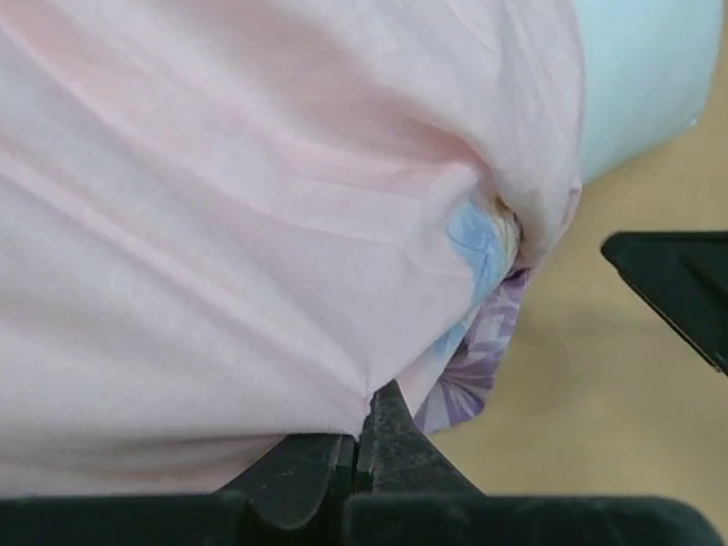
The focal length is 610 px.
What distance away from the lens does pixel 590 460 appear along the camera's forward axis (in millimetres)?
422

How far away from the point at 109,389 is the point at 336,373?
37 millimetres

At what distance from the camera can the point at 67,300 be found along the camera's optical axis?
0.315ft

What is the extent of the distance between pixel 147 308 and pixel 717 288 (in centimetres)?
24.2

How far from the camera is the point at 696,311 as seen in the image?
25.6cm

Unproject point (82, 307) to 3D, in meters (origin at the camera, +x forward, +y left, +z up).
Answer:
(0.096, 0.044, -0.005)

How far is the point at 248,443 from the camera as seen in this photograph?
4.13 inches

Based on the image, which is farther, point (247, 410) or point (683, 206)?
point (683, 206)

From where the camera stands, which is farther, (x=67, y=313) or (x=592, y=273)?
(x=592, y=273)

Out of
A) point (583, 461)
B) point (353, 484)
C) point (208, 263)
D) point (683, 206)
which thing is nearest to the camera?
point (353, 484)

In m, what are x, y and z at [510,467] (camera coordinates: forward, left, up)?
(0.398, -0.099, -0.132)

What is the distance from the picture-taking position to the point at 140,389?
0.097 meters

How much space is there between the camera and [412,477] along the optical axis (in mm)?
81

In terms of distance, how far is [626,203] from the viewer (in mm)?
509

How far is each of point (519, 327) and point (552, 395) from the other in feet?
0.179

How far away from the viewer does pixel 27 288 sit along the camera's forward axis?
0.096 meters

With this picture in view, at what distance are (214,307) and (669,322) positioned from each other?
0.229 meters

